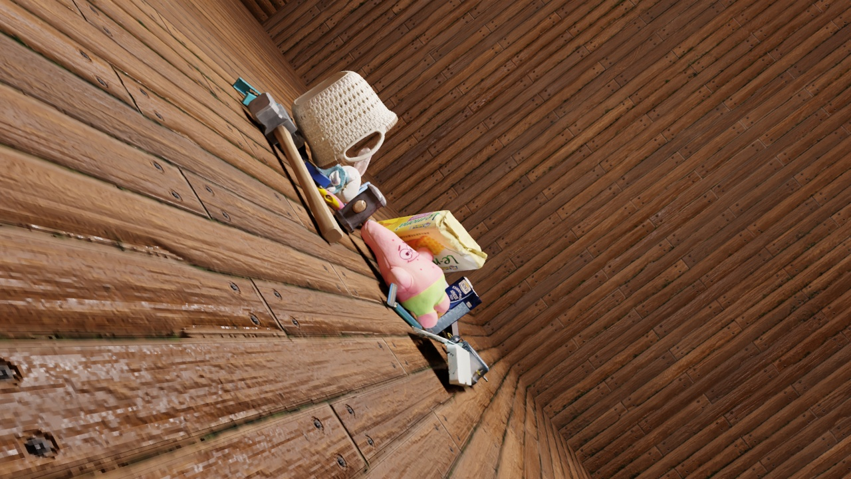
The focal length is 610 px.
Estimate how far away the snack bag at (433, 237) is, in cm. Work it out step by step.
Edge pixels: (378, 221), (486, 258)
Real size ≈ 24.5 cm
Size in pixels = √((486 - 378)² + (258 - 221)²) = 114 px
Distance = focal length · real size / size in pixels = 610 · 24.5 / 114 = 131.1 cm
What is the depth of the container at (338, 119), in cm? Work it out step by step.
Edge pixels: (314, 164), (396, 114)
Real size ≈ 19.0 cm
Size in pixels = √((396 - 314)² + (164 - 114)²) = 96 px
Distance = focal length · real size / size in pixels = 610 · 19.0 / 96 = 120.7 cm
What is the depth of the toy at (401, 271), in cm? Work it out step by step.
Edge pixels: (368, 220), (441, 316)
Real size ≈ 23.2 cm
Size in pixels = √((441 - 368)² + (316 - 220)²) = 121 px
Distance = focal length · real size / size in pixels = 610 · 23.2 / 121 = 117.0 cm
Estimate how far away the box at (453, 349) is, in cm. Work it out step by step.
Edge pixels: (422, 329), (462, 386)
Real size ≈ 12.6 cm
Size in pixels = √((462 - 422)² + (386 - 329)²) = 70 px
Distance = focal length · real size / size in pixels = 610 · 12.6 / 70 = 109.8 cm
